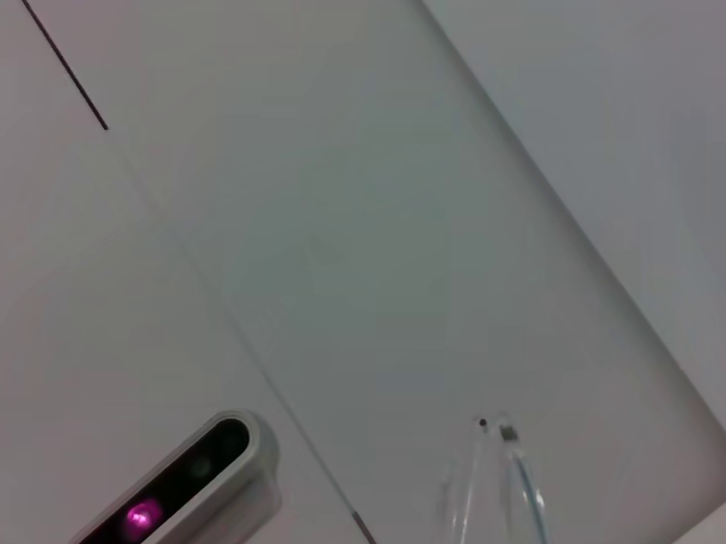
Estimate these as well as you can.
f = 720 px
| point (385,50) distance to camera | 0.66 m |
| point (96,14) / point (68,482) distance | 0.40 m |
| point (68,482) distance from viewpoint | 0.61 m |
